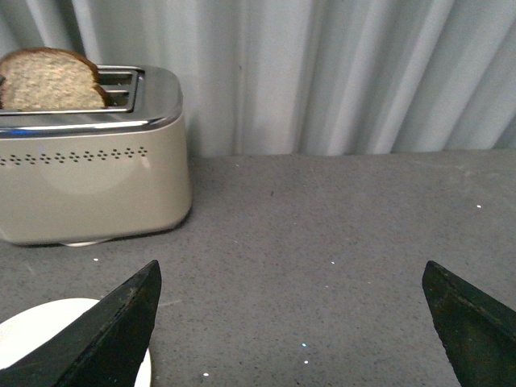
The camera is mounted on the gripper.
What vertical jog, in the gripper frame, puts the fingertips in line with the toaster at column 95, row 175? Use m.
down by 0.084

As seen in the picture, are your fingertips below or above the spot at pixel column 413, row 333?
above

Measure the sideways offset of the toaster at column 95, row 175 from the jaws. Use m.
left by 0.187

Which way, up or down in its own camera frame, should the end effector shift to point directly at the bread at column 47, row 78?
up

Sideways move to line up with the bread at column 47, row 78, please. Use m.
left by 0.226

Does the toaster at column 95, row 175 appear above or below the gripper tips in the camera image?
above

